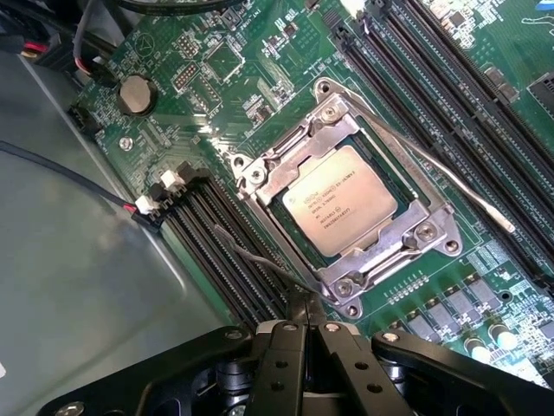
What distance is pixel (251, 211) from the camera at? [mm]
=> 176 mm
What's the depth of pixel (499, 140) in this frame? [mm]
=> 142 mm
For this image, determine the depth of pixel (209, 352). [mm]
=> 92 mm
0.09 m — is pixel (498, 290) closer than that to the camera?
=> No
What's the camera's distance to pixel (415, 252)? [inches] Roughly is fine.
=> 6 in
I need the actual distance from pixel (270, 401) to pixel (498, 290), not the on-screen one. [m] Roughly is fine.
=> 0.13 m
